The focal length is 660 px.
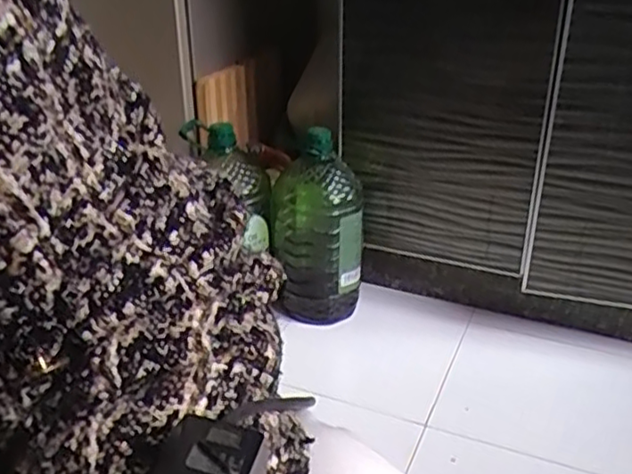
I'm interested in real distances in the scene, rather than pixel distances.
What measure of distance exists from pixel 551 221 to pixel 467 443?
0.38 m

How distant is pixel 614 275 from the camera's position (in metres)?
1.09

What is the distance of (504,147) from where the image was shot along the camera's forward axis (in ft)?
3.57

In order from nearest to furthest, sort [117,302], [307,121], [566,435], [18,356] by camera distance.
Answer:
[18,356] → [117,302] → [566,435] → [307,121]

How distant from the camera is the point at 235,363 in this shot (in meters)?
0.25

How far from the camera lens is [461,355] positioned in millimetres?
1131

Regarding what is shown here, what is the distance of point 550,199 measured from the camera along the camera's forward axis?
1.05m

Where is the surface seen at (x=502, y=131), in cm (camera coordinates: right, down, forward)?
(30.5, -17.3, 108.1)

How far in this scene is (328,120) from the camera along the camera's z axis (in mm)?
1218

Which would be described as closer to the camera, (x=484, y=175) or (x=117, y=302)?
(x=117, y=302)

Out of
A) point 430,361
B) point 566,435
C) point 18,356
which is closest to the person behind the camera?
point 18,356

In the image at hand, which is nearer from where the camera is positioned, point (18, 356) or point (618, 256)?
point (18, 356)

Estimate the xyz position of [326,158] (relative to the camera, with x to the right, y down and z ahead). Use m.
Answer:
(0.017, -0.128, 1.073)

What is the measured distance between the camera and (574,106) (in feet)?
3.34

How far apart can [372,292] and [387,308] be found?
0.178 feet

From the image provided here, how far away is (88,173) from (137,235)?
32 mm

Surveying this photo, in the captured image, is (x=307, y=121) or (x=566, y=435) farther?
(x=307, y=121)

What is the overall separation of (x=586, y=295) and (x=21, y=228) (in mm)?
1072

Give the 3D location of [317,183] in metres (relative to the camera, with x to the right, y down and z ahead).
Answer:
(0.003, -0.089, 1.103)

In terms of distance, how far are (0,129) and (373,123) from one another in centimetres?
98.9

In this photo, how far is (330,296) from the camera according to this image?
1151 millimetres

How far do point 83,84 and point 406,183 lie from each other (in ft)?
3.04

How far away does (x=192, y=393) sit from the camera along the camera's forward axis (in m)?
0.24
